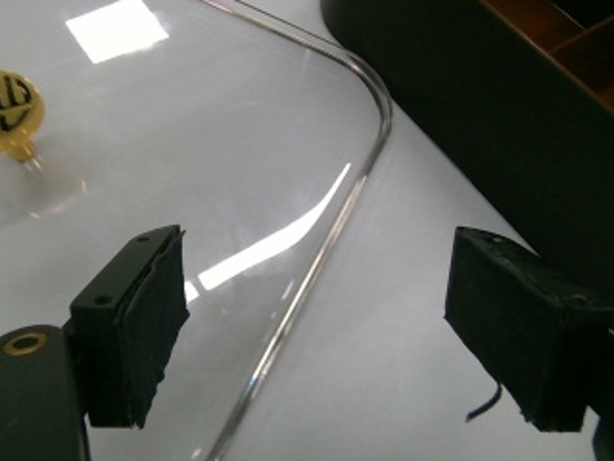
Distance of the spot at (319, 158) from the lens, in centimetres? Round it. 18 cm
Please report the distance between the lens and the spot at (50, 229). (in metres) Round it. 0.15 m
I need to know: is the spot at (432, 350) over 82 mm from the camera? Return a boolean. true
